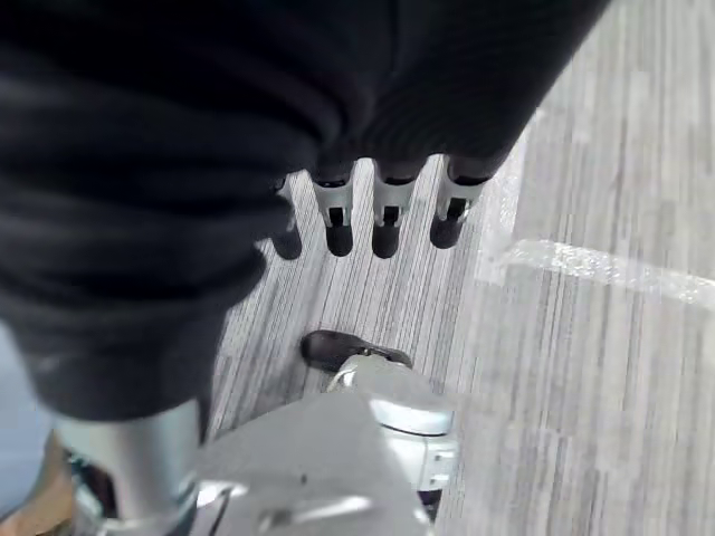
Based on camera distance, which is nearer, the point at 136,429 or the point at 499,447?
the point at 136,429

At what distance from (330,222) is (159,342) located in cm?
10.6

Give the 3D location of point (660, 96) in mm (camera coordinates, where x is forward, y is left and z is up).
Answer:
(730, -670, 395)

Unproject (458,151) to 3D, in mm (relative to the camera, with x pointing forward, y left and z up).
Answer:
(83, -28, 31)

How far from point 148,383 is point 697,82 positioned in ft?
3.748

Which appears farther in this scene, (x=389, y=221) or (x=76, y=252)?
(x=389, y=221)

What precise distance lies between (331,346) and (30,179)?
54.9 centimetres

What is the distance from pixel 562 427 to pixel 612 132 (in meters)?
0.584

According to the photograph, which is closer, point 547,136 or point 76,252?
point 76,252

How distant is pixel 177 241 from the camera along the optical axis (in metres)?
0.058

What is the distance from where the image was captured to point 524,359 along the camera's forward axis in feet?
2.005

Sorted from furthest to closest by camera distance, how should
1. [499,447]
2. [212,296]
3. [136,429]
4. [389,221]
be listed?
1. [499,447]
2. [389,221]
3. [136,429]
4. [212,296]

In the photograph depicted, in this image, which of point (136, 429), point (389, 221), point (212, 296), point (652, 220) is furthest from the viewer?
point (652, 220)

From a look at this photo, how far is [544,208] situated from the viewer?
66.7 cm

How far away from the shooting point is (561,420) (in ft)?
1.975

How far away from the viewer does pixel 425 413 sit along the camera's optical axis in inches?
11.25

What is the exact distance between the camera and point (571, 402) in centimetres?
60.7

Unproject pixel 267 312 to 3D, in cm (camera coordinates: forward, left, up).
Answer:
(62.6, 13.0, -4.8)

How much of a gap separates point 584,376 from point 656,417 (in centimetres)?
13.7

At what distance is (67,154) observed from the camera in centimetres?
6.7

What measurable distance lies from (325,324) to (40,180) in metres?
0.560

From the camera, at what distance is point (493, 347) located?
0.613 meters

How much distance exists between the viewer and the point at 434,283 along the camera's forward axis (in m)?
0.637
